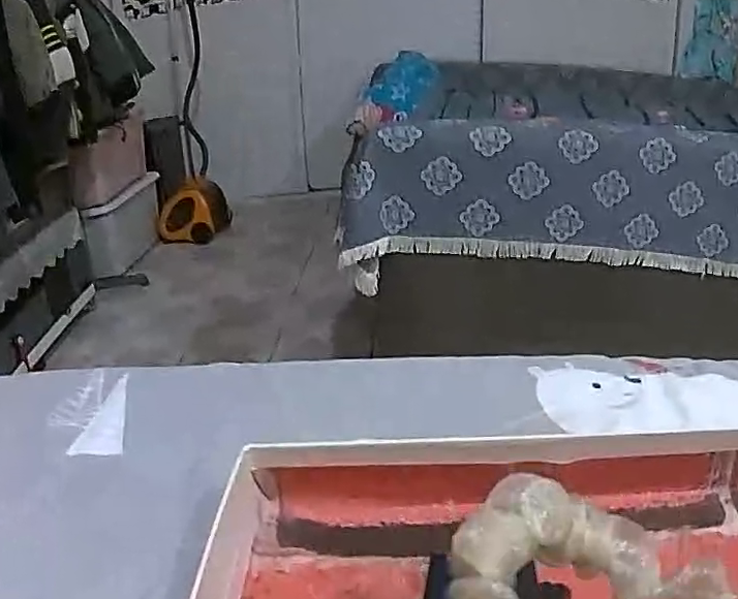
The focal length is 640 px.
(1) how far is it the surface at x=87, y=318 to the surface at x=142, y=189
A: 4.1 feet
B: 1.6 feet
C: 2.5 feet
D: 1.0 feet
Solution: C: 2.5 feet
(2) how far is it the surface at x=594, y=454 to the surface at x=123, y=184
A: 18.1 feet
B: 9.2 feet
C: 4.6 feet
Solution: B: 9.2 feet
(3) how far is it the surface at x=65, y=6 to the surface at x=116, y=584
A: 4.1 feet
B: 7.4 feet
Solution: B: 7.4 feet
(4) So how much further back is the surface at x=142, y=189 than the surface at x=377, y=517, then?
A: 8.4 feet
B: 5.1 feet
Solution: A: 8.4 feet
(5) Report the depth value at the surface at x=116, y=584.
A: 0.8 feet
B: 0.4 feet
C: 0.5 feet
Solution: A: 0.8 feet
(6) Could you estimate how far the surface at x=65, y=6 is from the camera?
A: 6.2 feet
B: 3.4 feet
Solution: A: 6.2 feet
(7) The surface at x=594, y=454 vs the surface at x=87, y=318: is the first one nearer the camera?
A: No
B: Yes
Solution: B: Yes
